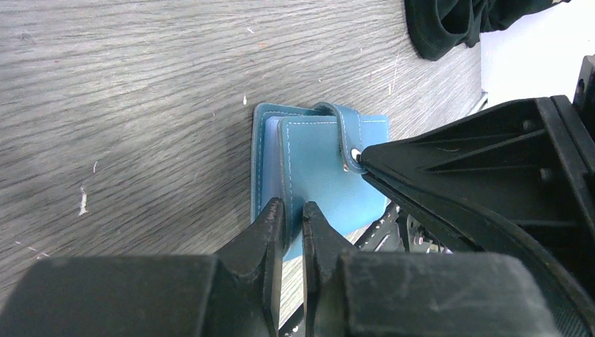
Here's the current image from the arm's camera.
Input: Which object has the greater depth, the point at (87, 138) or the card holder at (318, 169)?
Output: The card holder at (318, 169).
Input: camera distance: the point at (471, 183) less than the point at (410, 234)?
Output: Yes.
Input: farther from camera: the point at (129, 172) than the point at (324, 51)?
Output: No.
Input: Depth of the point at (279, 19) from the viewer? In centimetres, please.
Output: Around 16.0 centimeters.
